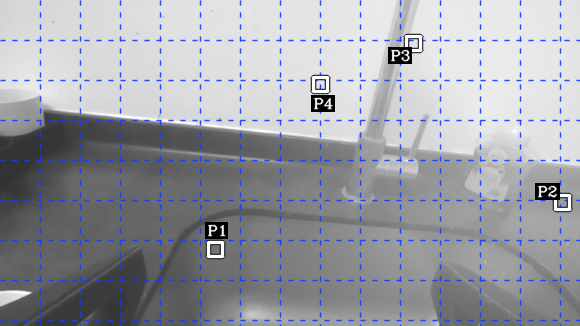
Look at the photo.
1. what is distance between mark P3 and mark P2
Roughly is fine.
37 centimeters
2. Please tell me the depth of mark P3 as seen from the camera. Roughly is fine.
45 centimeters
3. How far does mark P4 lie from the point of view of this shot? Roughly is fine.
47 centimeters
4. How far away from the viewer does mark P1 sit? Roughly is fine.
36 centimeters
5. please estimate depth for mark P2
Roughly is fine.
50 centimeters
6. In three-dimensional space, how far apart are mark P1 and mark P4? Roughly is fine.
29 centimeters
